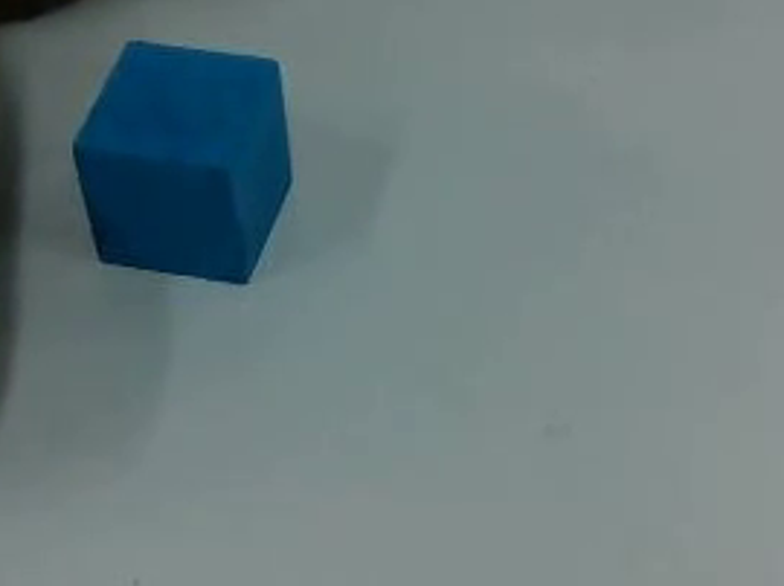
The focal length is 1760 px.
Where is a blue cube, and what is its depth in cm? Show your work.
Pixel: (184, 161)
Opposite edges: (168, 275), (197, 50)
Span in pixels = sqrt((197 - 168)^2 + (275 - 50)^2) = 227 px
True span ≈ 6.8 cm
Distance = focal length * true span / span in pixels = 1760 * 6.8 / 227 = 52.7 cm
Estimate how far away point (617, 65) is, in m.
0.59
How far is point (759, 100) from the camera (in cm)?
57.5
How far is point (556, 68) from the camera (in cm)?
59.2
